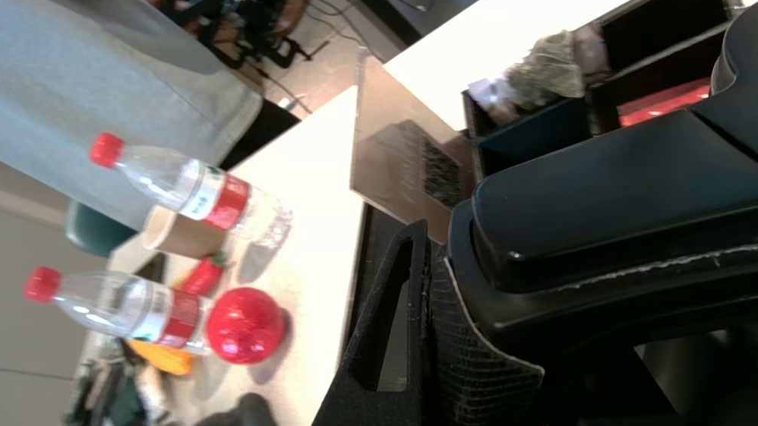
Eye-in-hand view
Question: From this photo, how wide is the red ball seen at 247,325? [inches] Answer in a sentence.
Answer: To fit around the red ball seen at 247,325, the fingers should spread 2.9 in.

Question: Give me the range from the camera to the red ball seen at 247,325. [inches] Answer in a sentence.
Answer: The distance from the camera to the red ball seen at 247,325 is 19.3 in.

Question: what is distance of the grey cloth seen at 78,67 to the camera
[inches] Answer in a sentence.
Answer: Judging by eye, the grey cloth seen at 78,67 is 28.9 in from the camera.

